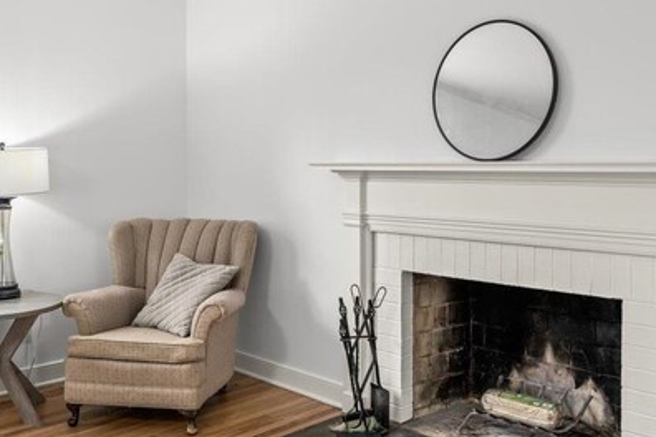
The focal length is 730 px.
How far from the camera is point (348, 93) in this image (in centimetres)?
382

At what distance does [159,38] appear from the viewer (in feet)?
15.5

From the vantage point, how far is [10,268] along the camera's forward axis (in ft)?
12.8

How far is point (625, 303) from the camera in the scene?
278 cm

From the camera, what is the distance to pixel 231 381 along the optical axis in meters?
4.38

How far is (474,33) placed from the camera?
10.5 ft

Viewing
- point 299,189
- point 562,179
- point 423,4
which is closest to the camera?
point 562,179

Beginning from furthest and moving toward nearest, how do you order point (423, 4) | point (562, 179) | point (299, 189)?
point (299, 189) > point (423, 4) > point (562, 179)

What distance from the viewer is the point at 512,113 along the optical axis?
3069 mm

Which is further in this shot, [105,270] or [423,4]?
[105,270]

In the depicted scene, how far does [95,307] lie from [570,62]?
8.52 feet

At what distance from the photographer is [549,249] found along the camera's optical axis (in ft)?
9.80

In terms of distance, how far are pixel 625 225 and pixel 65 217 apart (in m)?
3.15

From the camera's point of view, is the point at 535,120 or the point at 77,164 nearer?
the point at 535,120

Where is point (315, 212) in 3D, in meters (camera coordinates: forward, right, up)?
(4.04, -0.07, 0.03)

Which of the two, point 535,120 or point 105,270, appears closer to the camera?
point 535,120

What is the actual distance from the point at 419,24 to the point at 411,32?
63 millimetres

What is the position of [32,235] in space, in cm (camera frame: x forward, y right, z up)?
(424, -170, -10)

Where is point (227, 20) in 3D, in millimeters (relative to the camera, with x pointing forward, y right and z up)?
(4510, -629, 1244)

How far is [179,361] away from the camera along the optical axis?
11.5 ft

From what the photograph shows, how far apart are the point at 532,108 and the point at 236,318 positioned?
195cm

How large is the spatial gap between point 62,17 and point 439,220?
259 centimetres

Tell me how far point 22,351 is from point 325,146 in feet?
6.95
